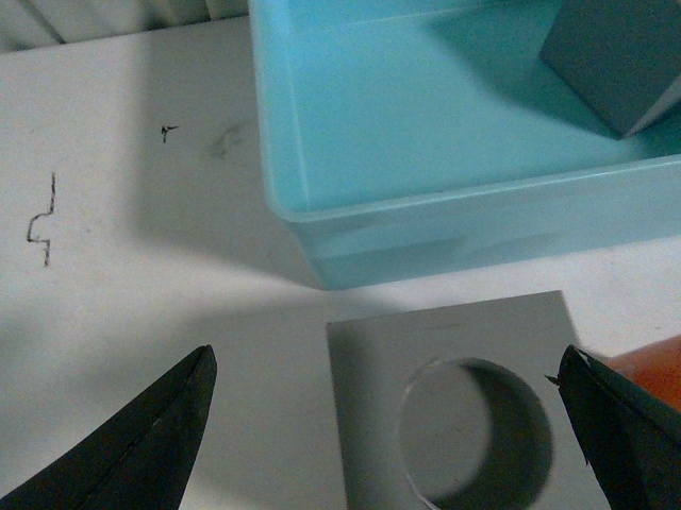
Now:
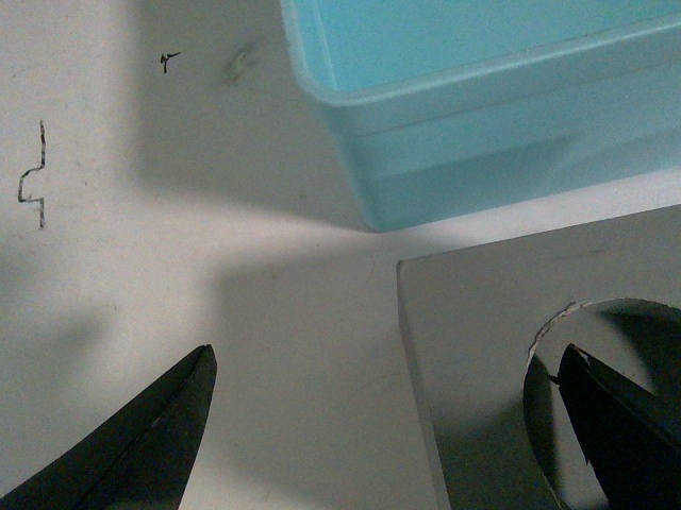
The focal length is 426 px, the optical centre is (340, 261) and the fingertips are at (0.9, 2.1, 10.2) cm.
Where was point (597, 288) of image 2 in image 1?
[453, 350]
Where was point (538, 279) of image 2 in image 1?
[416, 342]
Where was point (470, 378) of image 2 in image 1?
[366, 405]
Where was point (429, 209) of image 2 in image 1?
[367, 277]
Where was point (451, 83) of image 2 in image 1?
[373, 211]
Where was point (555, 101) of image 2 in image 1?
[450, 219]
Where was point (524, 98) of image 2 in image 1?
[427, 218]
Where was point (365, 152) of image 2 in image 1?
[315, 244]
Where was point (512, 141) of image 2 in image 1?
[422, 239]
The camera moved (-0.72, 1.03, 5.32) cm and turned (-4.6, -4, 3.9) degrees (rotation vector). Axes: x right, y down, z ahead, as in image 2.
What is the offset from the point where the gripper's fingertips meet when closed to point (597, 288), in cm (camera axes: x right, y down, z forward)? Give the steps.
Same point in image 1: (453, 350)
Lens distortion: small
Without the rotation = (453, 350) rotated by (4.6, 4, -3.9) degrees = (489, 307)
Disparity in x = 489 − 597 = -108 px
Pixels from centre = 489 − 340 = 149 px
Depth = (focal length × move right − pixels from centre × move ahead) ÷ disparity = (426 × (-0.72) − 149 × 5.32) ÷ (-108) = (-306.72 − 792.68) ÷ (-108) = -1099.4 ÷ (-108) = 10.2 cm
Right of the camera = (x − centre x) × depth ÷ focal length = (597 − 340) × 10.2 ÷ 426 = 6.2 cm
Down from the camera = (y − centre y) × depth ÷ focal length = (288 − 261) × 10.2 ÷ 426 = 0.6 cm
Offset = (right, down, depth) − fingertips = (6.2, 0.6, 10.2) − (0.9, 2.1, 10.2) = (5.3, -1.5, 0.0) cm
Is that point where the fingertips would close? no
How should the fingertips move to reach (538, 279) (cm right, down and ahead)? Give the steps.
Same point in image 1: (416, 342)
Lens distortion: small
Without the rotation = (416, 342) rotated by (4.6, 4, -3.9) degrees = (450, 302)
Disparity in x = 450 − 538 = -88 px
Pixels from centre = 450 − 340 = 110 px
Depth = (focal length × move right − pixels from centre × move ahead) ÷ disparity = (426 × (-0.72) − 110 × 5.32) ÷ (-88) = (-306.72 − 585.2) ÷ (-88) = -891.92 ÷ (-88) = 10.1 cm
Right of the camera = (x − centre x) × depth ÷ focal length = (538 − 340) × 10.1 ÷ 426 = 4.7 cm
Down from the camera = (y − centre y) × depth ÷ focal length = (279 − 261) × 10.1 ÷ 426 = 0.4 cm
Offset = (right, down, depth) − fingertips = (4.7, 0.4, 10.1) − (0.9, 2.1, 10.2) = (3.8, -1.7, -0.1) cm
Is that point where the fingertips would close? maybe
